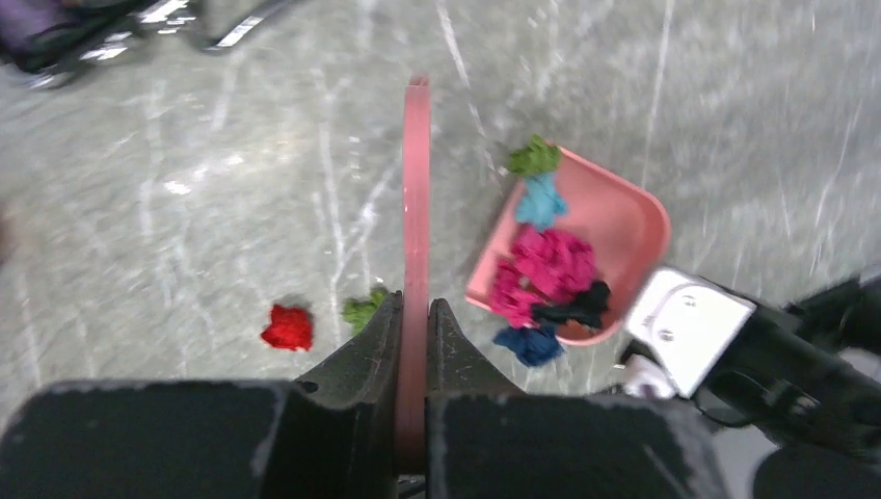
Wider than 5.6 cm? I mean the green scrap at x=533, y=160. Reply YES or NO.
NO.
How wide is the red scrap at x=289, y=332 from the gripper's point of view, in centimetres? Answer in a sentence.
The width across the red scrap at x=289, y=332 works out to 3.4 cm.
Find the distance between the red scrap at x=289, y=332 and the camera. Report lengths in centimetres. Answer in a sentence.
The red scrap at x=289, y=332 has a depth from the camera of 35.8 cm.
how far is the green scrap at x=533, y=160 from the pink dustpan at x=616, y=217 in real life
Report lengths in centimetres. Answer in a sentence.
The 3D distance between the pink dustpan at x=616, y=217 and the green scrap at x=533, y=160 comes to 8.8 cm.
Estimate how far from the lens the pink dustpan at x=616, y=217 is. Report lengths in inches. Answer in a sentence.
From where the picture was taken, the pink dustpan at x=616, y=217 is about 14.9 in away.
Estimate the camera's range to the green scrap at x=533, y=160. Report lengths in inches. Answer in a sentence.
The camera is separated from the green scrap at x=533, y=160 by 14.3 in.
